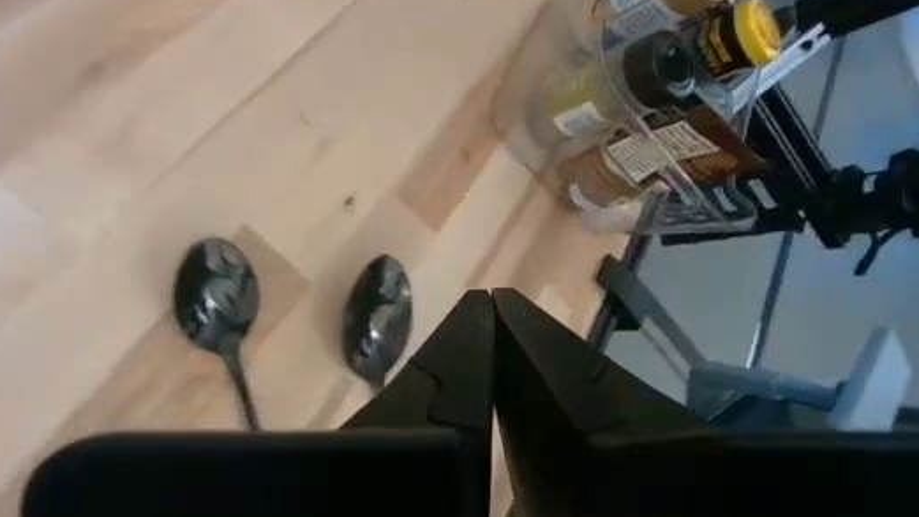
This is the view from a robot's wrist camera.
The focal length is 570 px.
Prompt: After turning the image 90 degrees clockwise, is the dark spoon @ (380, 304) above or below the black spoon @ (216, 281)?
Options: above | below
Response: below

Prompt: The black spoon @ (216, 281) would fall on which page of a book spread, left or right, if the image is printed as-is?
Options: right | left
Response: left

